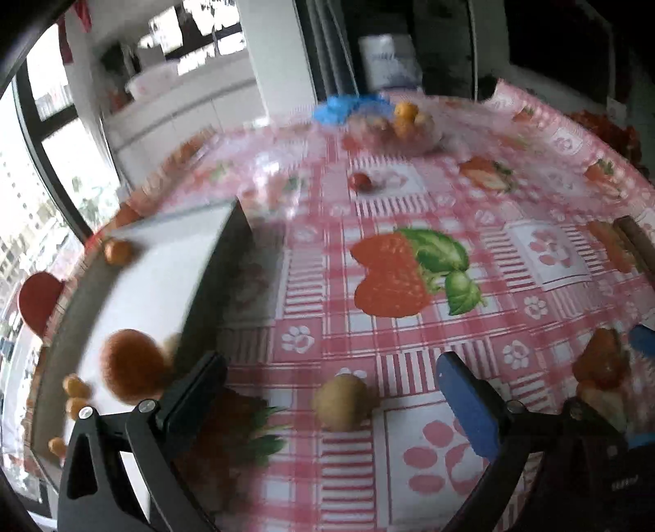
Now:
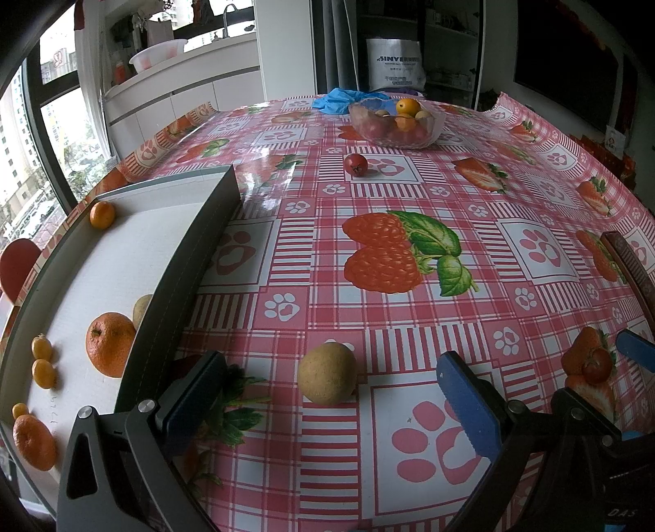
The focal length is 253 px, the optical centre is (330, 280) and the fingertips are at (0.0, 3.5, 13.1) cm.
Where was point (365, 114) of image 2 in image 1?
[363, 126]
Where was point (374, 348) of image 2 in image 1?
[385, 374]
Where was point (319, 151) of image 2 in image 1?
[322, 168]
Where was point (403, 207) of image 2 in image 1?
[409, 223]
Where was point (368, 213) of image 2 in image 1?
[375, 234]
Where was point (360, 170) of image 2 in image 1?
[364, 186]
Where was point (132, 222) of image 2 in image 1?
[147, 258]
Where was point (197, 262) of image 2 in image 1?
[215, 299]
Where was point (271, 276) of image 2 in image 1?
[286, 309]
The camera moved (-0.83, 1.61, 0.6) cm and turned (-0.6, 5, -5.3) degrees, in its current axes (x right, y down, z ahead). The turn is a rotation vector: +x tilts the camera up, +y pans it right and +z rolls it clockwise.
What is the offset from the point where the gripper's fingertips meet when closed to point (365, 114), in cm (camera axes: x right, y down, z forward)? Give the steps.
Same point in image 1: (363, 126)
Lens distortion: too large to triangulate
Depth by eye ~ 24.2 cm
Right of the camera ~ 4.0 cm
Down from the camera ~ -18.8 cm
From the fingertips = (right, down, depth) - fingertips = (4.0, -18.8, 24.2) - (0.0, 3.5, 13.1) = (4.0, -22.3, 11.1) cm
If I closed now, would that point be between the fingertips? no
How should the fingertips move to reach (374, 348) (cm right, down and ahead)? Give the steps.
Same point in image 1: (385, 374)
Lens distortion: too large to triangulate
Depth by eye ~ 12.1 cm
Right of the camera ~ 2.2 cm
Down from the camera ~ 3.4 cm
From the fingertips = (right, down, depth) - fingertips = (2.2, 3.4, 12.1) - (0.0, 3.5, 13.1) = (2.2, -0.1, -1.0) cm
If I closed now, would that point be between the fingertips? maybe
